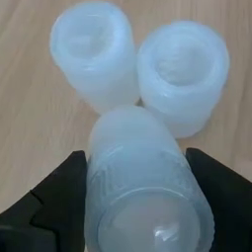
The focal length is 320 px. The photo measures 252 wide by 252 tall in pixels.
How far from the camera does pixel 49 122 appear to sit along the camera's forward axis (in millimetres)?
168

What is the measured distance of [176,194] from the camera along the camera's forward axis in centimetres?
7.5

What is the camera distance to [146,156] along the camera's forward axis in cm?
8.5

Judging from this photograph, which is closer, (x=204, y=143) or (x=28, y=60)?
(x=28, y=60)

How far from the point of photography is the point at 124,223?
0.077m

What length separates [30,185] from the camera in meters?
0.162

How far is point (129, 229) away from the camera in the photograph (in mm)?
77

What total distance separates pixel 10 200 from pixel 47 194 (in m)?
0.100

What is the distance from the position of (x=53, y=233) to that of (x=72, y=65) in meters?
0.073

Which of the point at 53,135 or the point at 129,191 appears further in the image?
the point at 53,135

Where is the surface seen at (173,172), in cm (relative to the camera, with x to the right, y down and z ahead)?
(1.1, 1.1, 8.1)

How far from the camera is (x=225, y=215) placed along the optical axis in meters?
0.074

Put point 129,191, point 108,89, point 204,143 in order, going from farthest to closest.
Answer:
point 204,143 > point 108,89 > point 129,191

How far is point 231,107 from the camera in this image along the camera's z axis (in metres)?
0.306

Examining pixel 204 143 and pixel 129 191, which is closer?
pixel 129 191

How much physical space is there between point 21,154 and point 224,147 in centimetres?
19.7

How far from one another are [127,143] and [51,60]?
0.102 metres

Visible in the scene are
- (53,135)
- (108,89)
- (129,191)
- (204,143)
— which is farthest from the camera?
(204,143)

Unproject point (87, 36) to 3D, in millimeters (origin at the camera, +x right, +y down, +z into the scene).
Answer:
(-15, -35, 121)

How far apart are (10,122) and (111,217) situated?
115 millimetres

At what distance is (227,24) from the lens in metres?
0.324

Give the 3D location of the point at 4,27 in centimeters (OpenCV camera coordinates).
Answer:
(-7.3, -5.9, 18.4)

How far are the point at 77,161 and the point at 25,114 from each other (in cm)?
8.6
